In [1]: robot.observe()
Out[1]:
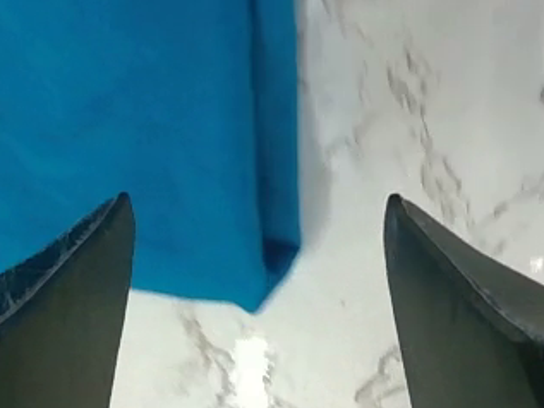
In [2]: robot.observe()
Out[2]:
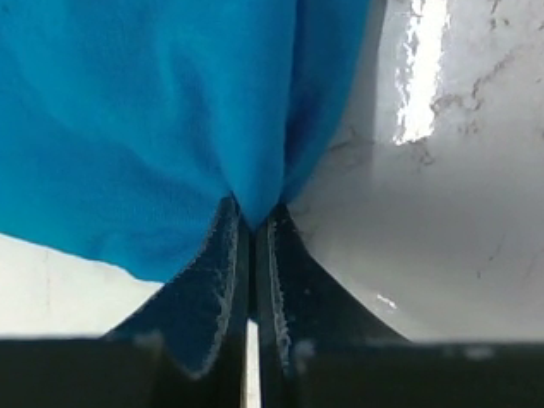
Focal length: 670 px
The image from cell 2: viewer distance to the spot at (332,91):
13.3 cm
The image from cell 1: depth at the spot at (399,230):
13.7 cm
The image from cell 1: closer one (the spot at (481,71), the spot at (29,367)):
the spot at (29,367)
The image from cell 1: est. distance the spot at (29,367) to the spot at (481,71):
14.5 cm
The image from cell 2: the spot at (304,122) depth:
13.6 cm
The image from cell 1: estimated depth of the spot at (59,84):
20.7 cm
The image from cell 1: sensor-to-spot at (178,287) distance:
22.8 cm
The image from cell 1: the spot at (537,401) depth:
7.0 cm
